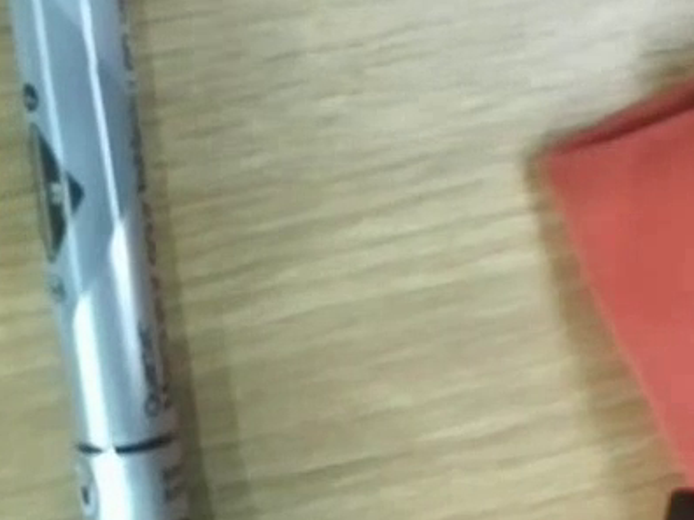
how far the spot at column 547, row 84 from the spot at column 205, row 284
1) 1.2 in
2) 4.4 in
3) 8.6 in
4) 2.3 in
4)
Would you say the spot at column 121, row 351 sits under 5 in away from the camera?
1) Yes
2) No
2)
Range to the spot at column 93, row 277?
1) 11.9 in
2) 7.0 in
2)
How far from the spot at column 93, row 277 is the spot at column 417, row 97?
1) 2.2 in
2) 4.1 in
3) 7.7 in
1)
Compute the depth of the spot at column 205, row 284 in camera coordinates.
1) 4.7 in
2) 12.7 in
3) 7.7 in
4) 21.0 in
3)
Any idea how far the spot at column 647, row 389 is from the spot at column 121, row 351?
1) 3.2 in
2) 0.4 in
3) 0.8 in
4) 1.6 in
1)
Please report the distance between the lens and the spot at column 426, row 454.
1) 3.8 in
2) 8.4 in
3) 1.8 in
2)
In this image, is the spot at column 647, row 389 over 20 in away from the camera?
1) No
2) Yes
1)
